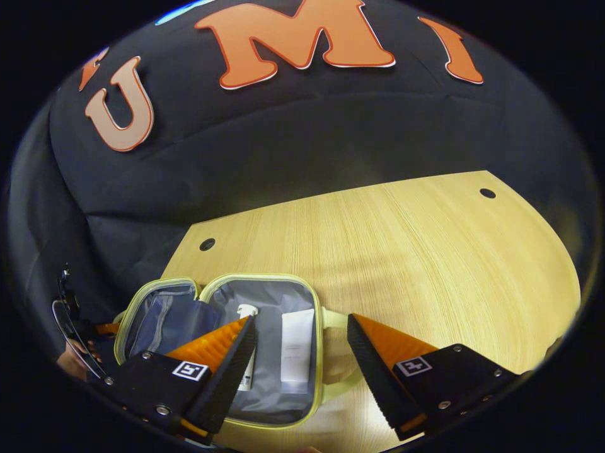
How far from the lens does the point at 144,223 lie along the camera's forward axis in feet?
1.80

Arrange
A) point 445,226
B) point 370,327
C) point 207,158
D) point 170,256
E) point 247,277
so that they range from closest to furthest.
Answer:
point 370,327 → point 247,277 → point 445,226 → point 207,158 → point 170,256

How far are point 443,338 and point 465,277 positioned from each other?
0.14 meters

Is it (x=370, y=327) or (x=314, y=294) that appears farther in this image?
(x=314, y=294)

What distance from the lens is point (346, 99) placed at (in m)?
0.33

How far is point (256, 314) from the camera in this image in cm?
32.0

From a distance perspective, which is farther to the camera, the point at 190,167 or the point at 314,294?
the point at 190,167

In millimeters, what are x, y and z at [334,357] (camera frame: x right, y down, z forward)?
(50, 220, 239)

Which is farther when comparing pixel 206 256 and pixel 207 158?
pixel 206 256

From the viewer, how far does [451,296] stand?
257mm

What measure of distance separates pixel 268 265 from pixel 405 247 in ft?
0.95

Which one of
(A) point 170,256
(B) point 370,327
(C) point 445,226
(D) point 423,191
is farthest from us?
(A) point 170,256

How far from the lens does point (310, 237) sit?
0.46 m

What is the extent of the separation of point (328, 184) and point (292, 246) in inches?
8.58

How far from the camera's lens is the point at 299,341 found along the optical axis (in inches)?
9.93

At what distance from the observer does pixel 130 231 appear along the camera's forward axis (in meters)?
0.51

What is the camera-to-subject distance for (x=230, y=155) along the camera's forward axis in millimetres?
431

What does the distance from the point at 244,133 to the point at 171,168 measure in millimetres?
233

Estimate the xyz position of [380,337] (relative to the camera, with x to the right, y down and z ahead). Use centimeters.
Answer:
(5.0, 7.8, 10.2)

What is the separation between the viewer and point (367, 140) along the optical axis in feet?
1.36

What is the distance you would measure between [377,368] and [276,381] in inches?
9.37

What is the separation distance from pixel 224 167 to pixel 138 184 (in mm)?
288

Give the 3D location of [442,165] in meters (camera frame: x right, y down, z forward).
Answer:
(0.405, -0.204, 0.459)
